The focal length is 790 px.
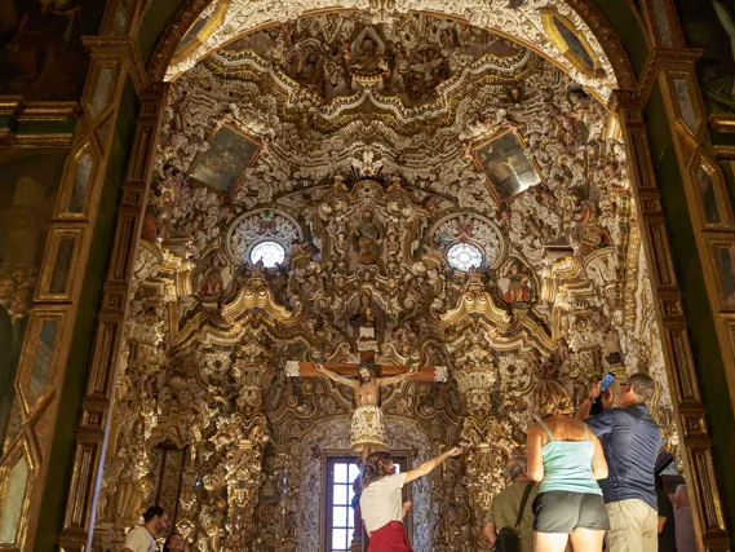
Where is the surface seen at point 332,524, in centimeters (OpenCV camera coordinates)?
(-63, 449, 1443)

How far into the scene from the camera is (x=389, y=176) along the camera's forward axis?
16.1m

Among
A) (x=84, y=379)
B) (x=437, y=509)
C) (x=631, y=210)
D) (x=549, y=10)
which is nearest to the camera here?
(x=84, y=379)

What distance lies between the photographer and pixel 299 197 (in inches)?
645

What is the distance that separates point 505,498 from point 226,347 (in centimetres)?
939

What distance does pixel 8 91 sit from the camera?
6.96 meters

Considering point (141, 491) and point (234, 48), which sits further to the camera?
point (234, 48)

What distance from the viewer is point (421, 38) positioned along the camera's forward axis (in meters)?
14.8

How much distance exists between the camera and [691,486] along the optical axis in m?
5.81

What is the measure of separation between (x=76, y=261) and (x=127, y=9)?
8.78 ft

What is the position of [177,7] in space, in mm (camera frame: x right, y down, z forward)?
(-1909, -2705, 8075)

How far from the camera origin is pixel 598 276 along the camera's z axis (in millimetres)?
12370

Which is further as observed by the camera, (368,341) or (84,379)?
(368,341)

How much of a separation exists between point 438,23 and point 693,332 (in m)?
9.72

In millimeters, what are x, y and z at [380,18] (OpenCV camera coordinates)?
(160, -3145, 9720)

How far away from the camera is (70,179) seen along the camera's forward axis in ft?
21.3

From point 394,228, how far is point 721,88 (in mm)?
9206

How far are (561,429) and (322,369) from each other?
27.9ft

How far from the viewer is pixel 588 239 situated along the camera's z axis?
1246 centimetres

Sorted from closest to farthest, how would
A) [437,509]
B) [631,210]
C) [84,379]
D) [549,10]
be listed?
[84,379] → [549,10] → [631,210] → [437,509]

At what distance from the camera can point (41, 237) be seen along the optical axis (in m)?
6.28

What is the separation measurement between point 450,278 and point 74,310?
34.2ft

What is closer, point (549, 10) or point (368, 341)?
point (549, 10)
